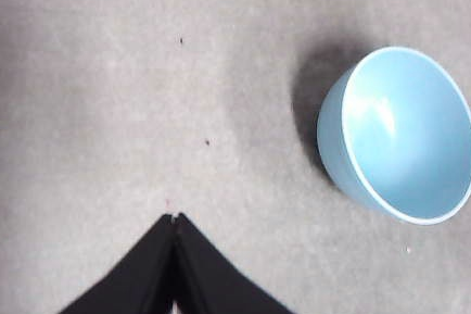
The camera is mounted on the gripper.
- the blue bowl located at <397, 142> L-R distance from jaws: right by 16.9 cm
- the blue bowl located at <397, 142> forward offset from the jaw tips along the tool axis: 24.4 cm
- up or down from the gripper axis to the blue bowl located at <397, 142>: down
